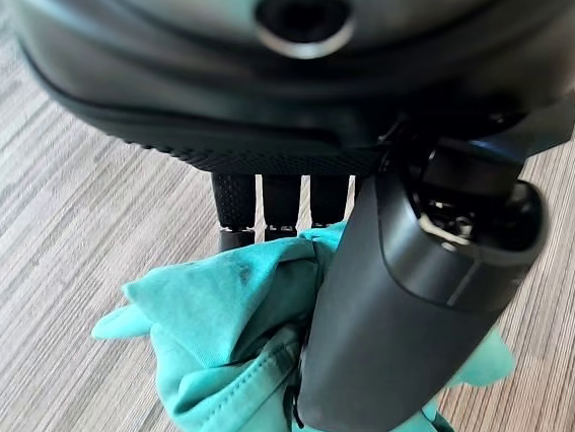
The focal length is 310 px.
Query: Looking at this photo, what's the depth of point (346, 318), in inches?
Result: approximately 2.8in
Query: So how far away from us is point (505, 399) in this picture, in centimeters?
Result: approximately 38.9cm
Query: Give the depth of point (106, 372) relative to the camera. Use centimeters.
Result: approximately 45.6cm
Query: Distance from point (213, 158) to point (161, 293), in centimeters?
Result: approximately 4.9cm
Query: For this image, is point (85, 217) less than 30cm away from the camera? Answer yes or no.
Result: no
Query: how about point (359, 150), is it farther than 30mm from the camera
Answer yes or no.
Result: yes
